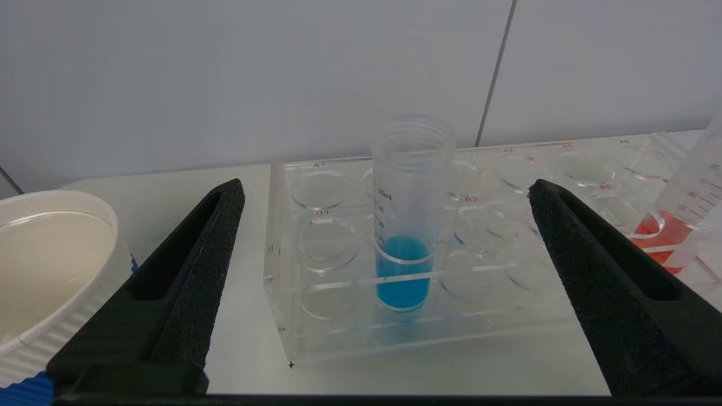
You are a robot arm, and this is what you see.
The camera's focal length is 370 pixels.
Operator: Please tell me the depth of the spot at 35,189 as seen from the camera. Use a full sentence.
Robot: From where the picture was taken, the spot at 35,189 is about 314 mm away.
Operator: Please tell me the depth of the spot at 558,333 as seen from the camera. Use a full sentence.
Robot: From where the picture was taken, the spot at 558,333 is about 216 mm away.
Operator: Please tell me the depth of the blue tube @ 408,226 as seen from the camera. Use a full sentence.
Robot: From where the picture was taken, the blue tube @ 408,226 is about 148 mm away.
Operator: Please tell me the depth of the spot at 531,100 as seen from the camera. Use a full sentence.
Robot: From where the picture was taken, the spot at 531,100 is about 326 mm away.
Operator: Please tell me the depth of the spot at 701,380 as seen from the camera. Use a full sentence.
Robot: From where the picture was taken, the spot at 701,380 is about 60 mm away.
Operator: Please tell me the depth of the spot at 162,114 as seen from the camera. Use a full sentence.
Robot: From where the picture was taken, the spot at 162,114 is about 284 mm away.
